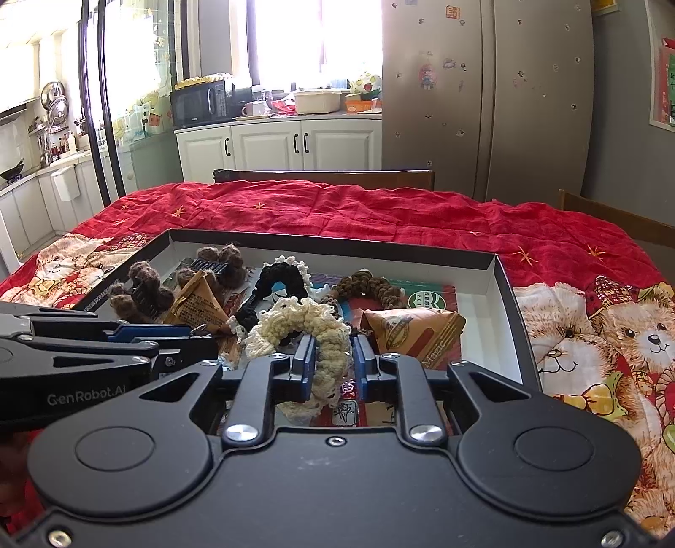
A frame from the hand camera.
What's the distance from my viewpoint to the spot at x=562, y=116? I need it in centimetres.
About 91.2 cm
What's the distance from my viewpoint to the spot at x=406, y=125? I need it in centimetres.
About 113.1 cm
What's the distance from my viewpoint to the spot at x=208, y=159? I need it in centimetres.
About 180.7 cm
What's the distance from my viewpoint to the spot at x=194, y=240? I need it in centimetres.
About 29.5 cm
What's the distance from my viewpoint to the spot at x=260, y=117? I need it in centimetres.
About 161.7 cm
